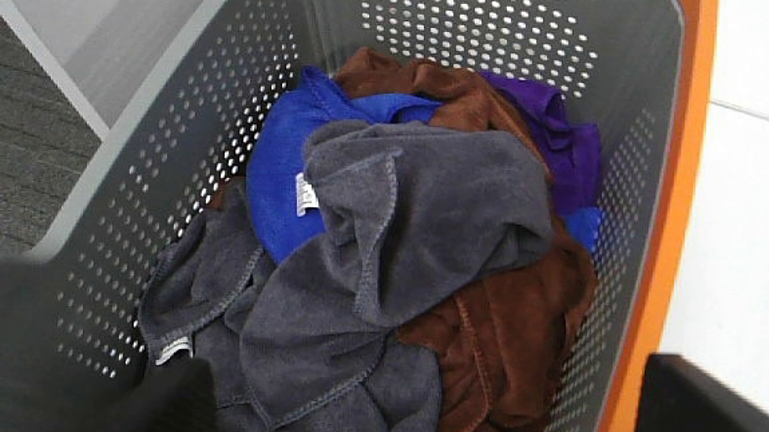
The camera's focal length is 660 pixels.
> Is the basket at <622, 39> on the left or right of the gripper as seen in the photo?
right
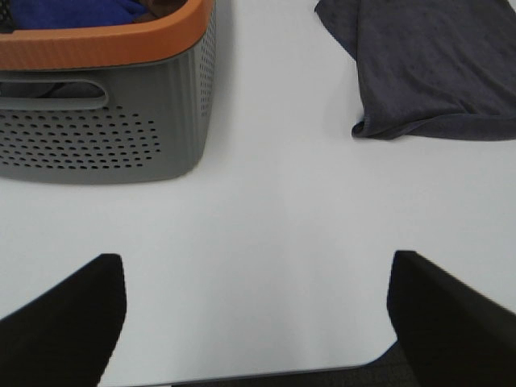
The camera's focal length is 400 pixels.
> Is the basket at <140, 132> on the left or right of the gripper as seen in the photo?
left
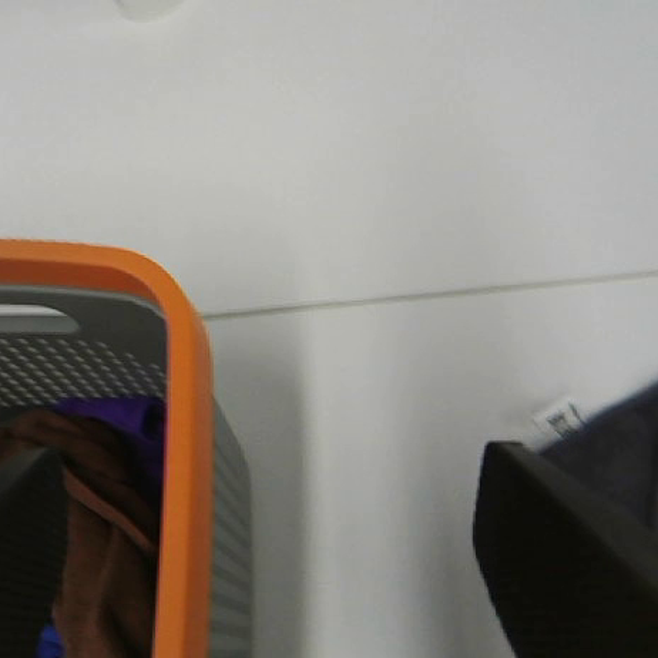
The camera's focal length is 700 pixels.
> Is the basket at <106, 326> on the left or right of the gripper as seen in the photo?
left
